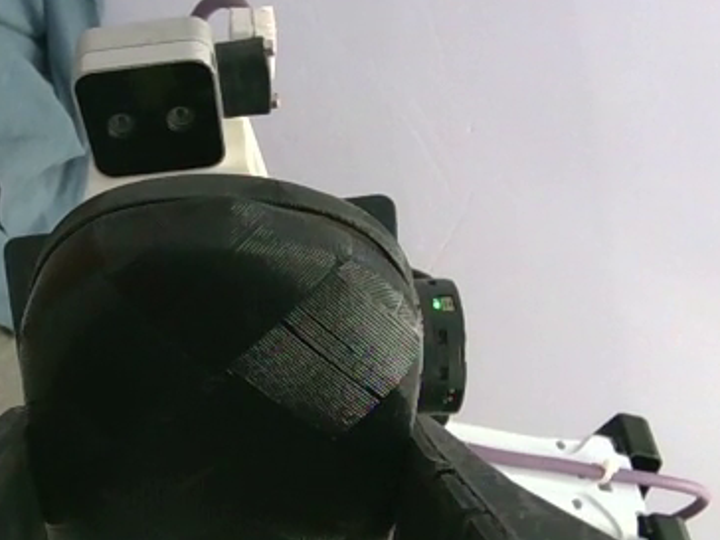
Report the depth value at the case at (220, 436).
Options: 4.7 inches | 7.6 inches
4.7 inches
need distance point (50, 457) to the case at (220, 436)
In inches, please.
1.2 inches.
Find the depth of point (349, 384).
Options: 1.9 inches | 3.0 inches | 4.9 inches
4.9 inches
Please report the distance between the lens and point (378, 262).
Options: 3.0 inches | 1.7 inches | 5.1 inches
5.1 inches
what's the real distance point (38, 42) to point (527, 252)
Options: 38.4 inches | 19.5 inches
19.5 inches
